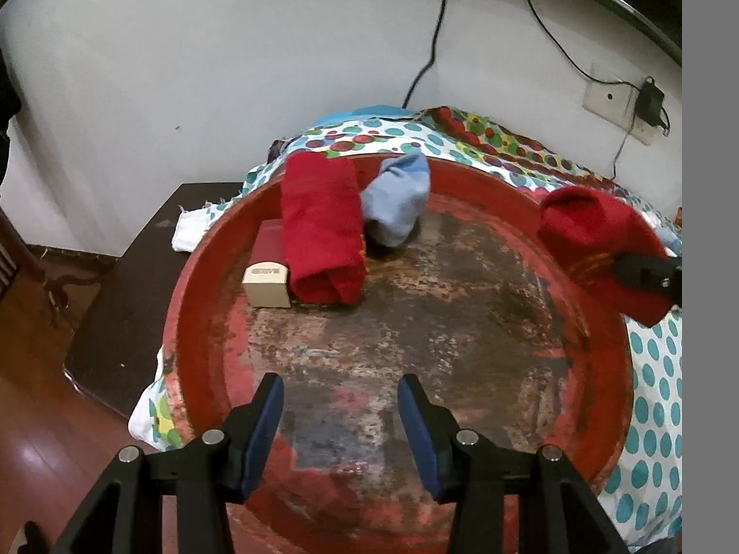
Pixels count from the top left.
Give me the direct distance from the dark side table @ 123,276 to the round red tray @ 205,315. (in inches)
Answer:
roughly 15.0 inches
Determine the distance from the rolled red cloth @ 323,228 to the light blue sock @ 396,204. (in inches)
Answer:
roughly 2.4 inches
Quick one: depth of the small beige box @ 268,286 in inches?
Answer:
roughly 7.2 inches
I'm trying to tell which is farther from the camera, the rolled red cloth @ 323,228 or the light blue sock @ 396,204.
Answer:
the light blue sock
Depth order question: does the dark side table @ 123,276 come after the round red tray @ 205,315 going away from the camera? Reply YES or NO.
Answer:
YES
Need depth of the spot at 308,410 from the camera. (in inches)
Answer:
roughly 6.1 inches
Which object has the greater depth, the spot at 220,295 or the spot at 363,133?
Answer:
the spot at 363,133
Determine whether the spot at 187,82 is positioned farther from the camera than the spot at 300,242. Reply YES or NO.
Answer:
YES
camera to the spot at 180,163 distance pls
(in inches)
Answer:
roughly 22.4 inches
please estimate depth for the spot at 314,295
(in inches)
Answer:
roughly 7.4 inches
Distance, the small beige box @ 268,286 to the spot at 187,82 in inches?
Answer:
roughly 19.9 inches
